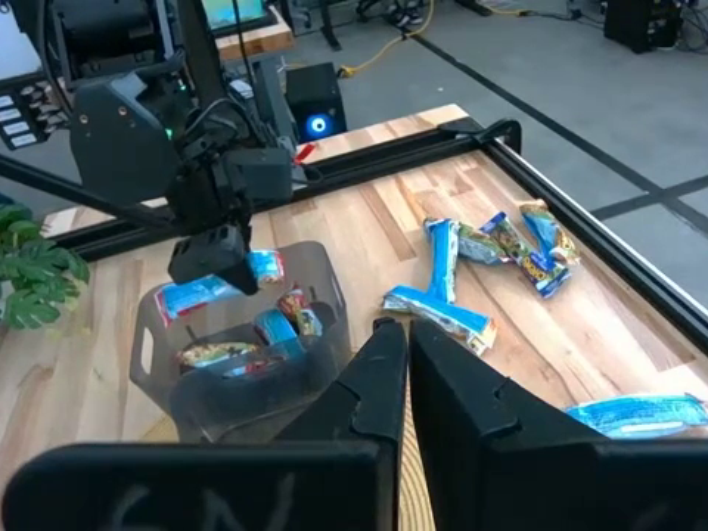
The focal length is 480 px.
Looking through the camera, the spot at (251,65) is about 159.1 cm away.
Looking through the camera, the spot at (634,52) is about 304.3 cm away.
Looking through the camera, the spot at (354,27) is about 450.9 cm away.
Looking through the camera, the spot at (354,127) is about 285.4 cm away.
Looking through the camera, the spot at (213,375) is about 41.1 cm away.
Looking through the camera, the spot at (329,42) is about 418.0 cm away.
